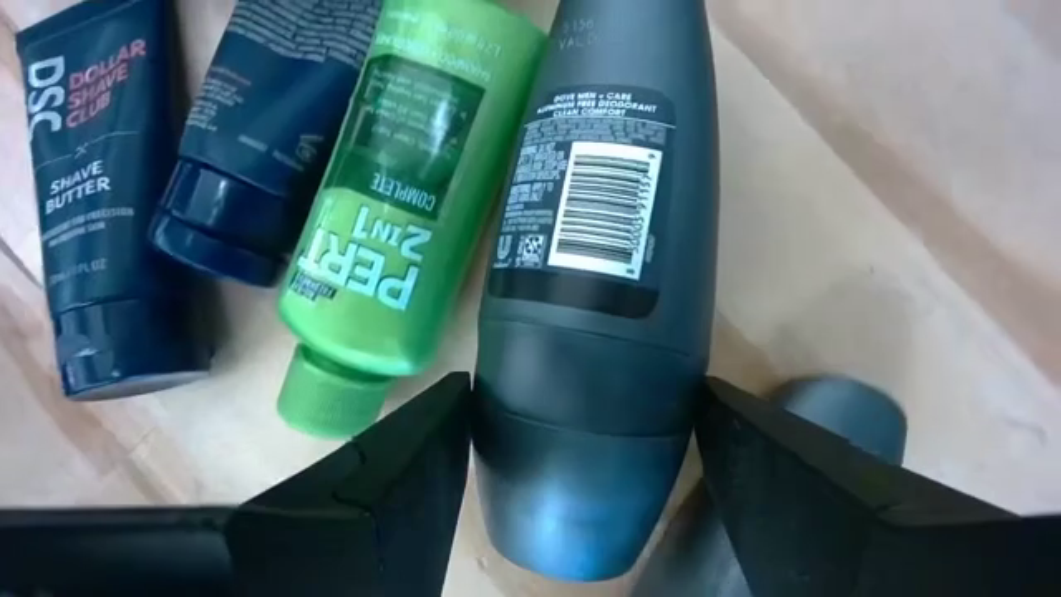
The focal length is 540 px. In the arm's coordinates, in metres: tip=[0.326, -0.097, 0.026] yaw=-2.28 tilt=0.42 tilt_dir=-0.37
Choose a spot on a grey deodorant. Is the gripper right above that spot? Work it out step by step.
Grey deodorant: pixel (591, 198)
Going straight down, the gripper lands at: (584, 397)
Gap right in the image ≈ 0.003 m
Gap up in the image ≈ 0.035 m
Image right, in the arm's axes = (cos(yaw), sin(yaw)) = (cos(-2.28), sin(-2.28)) = (-0.651, -0.759)
Image up, in the arm's axes = (-sin(yaw), cos(yaw)) = (0.759, -0.651)
Move = gap right * image right + gap up * image up = 0.003 * (-0.651, -0.759) + 0.035 * (0.759, -0.651) = (0.025, -0.025) m
New position = tip + move = (0.326, -0.097) + (0.025, -0.025) = (0.351, -0.122) m
Distance to move = sqrt(0.025^2 + (-0.025)^2) = 0.035 m
Lined up (within 0.02 m)? 0.035 >= 0.02, so no
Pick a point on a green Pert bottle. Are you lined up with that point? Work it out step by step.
Green Pert bottle: pixel (406, 216)
Going straight down, the gripper lands at: (584, 397)
Gap right in the image ≈ -0.034 m
Gap up in the image ≈ 0.035 m
Image right, in the arm's axes = (cos(yaw), sin(yaw)) = (cos(-2.28), sin(-2.28)) = (-0.651, -0.759)
Image up, in the arm's axes = (-sin(yaw), cos(yaw)) = (0.759, -0.651)
Move = gap right * image right + gap up * image up = -0.034 * (-0.651, -0.759) + 0.035 * (0.759, -0.651) = (0.049, 0.003) m
New position = tip + move = (0.326, -0.097) + (0.049, 0.003) = (0.375, -0.094) m
Distance to move = sqrt(0.049^2 + 0.003^2) = 0.049 m
Lined up (within 0.02 m)? 0.049 >= 0.02, so no
